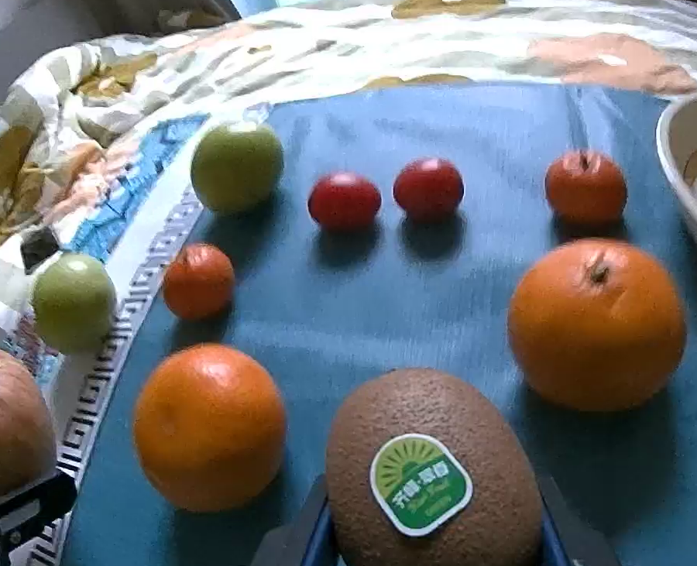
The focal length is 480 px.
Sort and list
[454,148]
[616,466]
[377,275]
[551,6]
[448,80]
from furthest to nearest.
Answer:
[551,6] > [448,80] > [454,148] > [377,275] > [616,466]

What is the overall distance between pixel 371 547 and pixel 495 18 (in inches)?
39.83

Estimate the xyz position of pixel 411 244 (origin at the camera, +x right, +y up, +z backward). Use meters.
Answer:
(0.029, 0.018, -0.223)

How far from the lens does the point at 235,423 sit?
14.0 centimetres

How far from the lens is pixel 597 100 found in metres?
0.28

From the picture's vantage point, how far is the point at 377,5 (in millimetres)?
1029

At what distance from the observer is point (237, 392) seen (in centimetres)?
14.7

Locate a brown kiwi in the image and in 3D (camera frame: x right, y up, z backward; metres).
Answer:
(434, 495), at (0.016, -0.041, -0.085)

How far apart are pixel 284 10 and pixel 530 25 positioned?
2.091 ft

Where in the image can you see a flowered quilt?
[430,34]

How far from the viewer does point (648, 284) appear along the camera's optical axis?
122 millimetres

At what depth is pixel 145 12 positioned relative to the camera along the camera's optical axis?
1.42m

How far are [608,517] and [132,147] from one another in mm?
1000

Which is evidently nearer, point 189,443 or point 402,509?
point 402,509

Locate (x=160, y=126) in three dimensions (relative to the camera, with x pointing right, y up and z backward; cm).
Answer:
(-17.9, 15.1, -40.8)

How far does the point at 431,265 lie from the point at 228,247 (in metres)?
0.12

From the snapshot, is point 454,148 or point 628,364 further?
point 454,148

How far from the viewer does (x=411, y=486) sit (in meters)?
0.09

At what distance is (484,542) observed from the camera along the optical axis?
0.08 metres
